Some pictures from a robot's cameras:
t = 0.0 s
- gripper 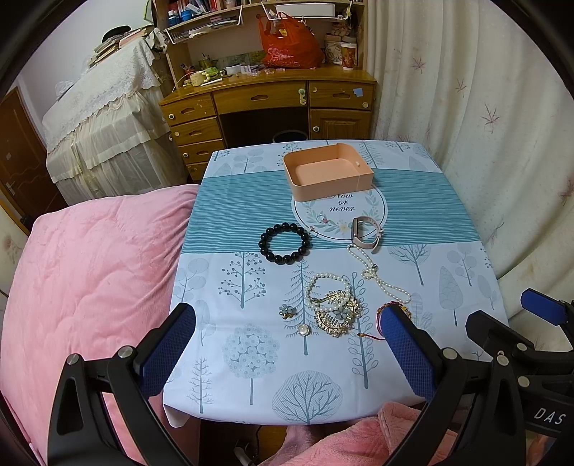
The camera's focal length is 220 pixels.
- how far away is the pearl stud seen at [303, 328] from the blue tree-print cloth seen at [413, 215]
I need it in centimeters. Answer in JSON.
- {"answer_cm": 32.6}
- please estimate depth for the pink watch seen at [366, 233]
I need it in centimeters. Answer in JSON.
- {"answer_cm": 40.1}
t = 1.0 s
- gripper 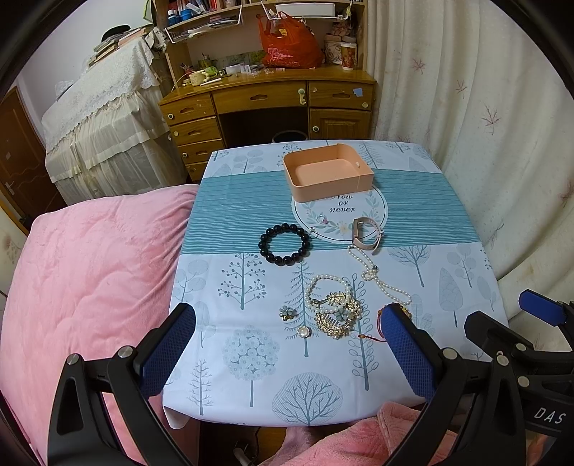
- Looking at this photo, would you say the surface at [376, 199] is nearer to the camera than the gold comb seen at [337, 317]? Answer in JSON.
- {"answer": false}
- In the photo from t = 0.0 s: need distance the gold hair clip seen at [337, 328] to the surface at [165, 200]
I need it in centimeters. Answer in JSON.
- {"answer_cm": 70.1}
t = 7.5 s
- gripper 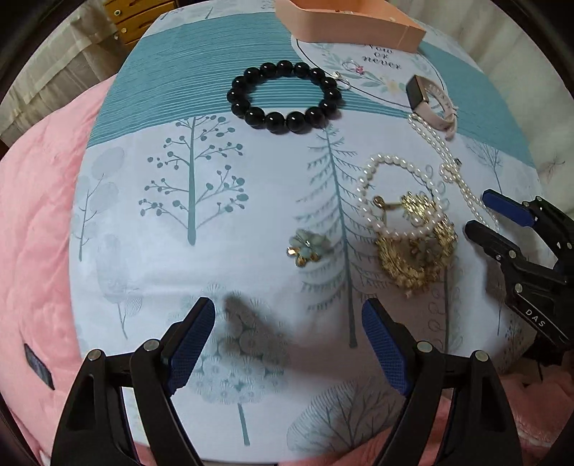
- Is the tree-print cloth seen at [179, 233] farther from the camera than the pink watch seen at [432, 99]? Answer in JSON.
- {"answer": false}
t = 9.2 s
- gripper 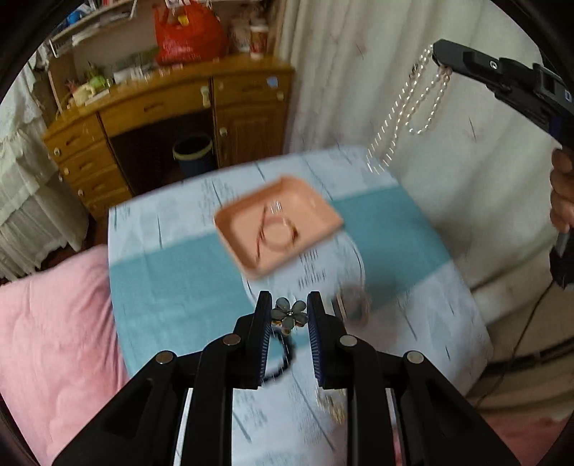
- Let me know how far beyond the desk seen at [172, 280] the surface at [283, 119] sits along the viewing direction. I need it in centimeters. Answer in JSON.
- {"answer_cm": 63.8}
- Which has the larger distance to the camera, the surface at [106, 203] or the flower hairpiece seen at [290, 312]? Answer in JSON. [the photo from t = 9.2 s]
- {"answer": "surface at [106, 203]"}
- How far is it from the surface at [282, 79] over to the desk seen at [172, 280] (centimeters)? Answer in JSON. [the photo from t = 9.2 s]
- {"answer_cm": 88.4}
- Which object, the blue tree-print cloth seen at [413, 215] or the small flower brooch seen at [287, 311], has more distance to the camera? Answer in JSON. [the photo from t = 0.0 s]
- {"answer": "blue tree-print cloth"}
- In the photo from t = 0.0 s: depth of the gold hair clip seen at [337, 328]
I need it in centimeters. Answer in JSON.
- {"answer_cm": 30.9}
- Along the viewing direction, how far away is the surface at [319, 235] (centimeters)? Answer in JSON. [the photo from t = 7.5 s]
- {"answer_cm": 14.0}
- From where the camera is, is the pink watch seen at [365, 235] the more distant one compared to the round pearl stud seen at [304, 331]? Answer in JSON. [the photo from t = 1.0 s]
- {"answer": true}
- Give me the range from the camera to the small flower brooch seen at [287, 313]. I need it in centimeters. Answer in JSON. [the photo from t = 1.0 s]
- {"answer_cm": 32.8}
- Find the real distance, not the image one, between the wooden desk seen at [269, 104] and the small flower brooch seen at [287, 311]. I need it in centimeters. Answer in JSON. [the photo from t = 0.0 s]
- {"answer_cm": 105.2}
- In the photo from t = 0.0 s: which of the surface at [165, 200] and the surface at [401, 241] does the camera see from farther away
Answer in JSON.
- {"answer": "surface at [165, 200]"}
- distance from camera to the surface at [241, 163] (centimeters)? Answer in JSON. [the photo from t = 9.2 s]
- {"answer_cm": 110.3}
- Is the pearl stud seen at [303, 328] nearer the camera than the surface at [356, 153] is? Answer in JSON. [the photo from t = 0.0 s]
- {"answer": true}
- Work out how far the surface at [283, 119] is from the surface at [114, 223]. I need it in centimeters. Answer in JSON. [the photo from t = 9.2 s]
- {"answer_cm": 88.6}
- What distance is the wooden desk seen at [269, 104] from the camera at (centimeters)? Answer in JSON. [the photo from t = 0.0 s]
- {"answer_cm": 97.9}
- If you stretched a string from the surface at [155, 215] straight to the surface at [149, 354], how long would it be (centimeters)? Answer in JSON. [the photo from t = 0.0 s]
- {"answer_cm": 72.7}
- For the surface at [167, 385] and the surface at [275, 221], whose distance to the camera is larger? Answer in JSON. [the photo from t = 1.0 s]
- {"answer": "surface at [275, 221]"}
